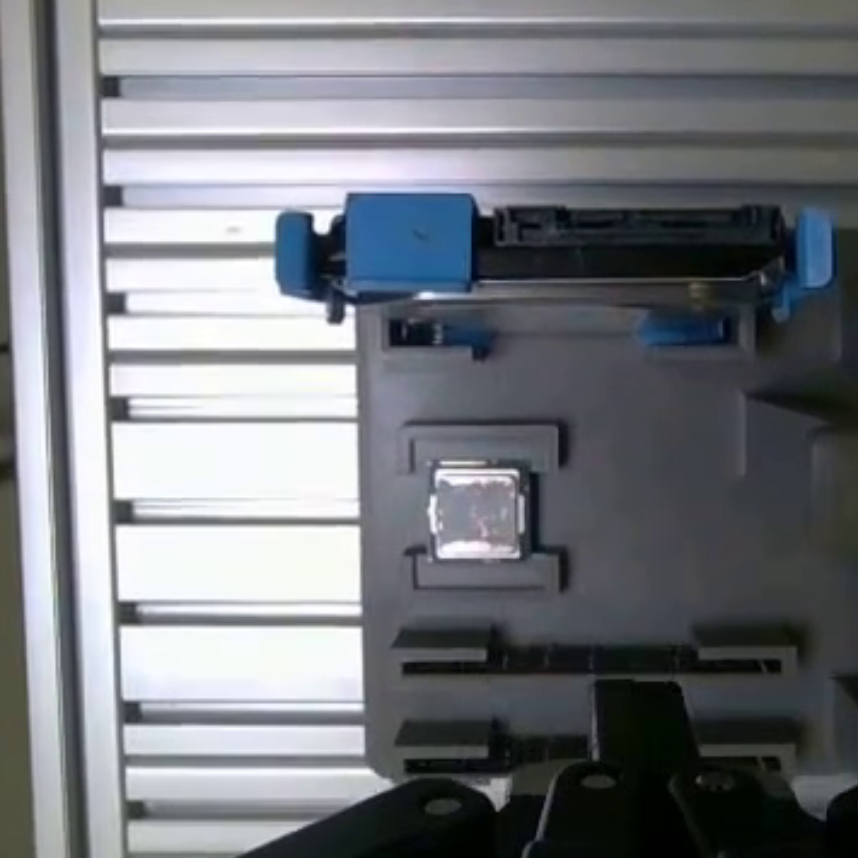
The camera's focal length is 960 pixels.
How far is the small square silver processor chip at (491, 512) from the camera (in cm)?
35.0
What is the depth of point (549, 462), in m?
0.344
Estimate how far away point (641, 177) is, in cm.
35.1
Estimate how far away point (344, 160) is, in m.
0.351
